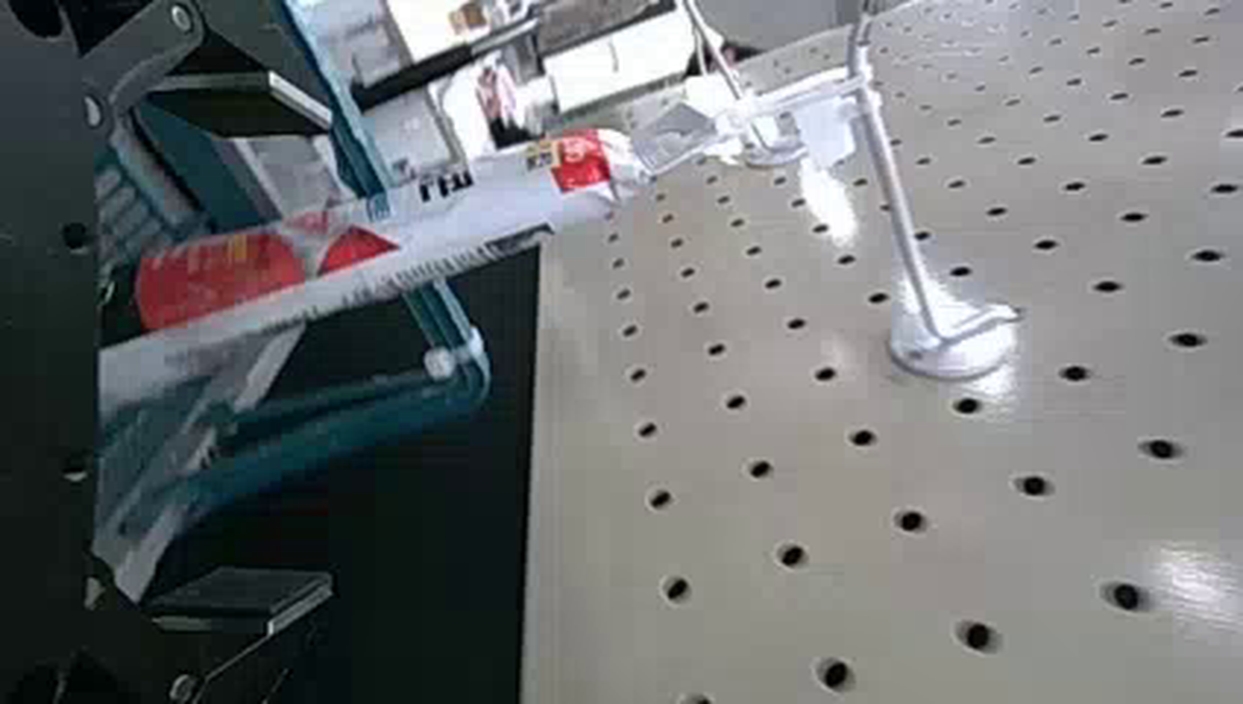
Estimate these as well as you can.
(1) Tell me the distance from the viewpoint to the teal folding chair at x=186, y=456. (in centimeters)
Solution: Roughly 22.5 centimetres from the viewpoint.
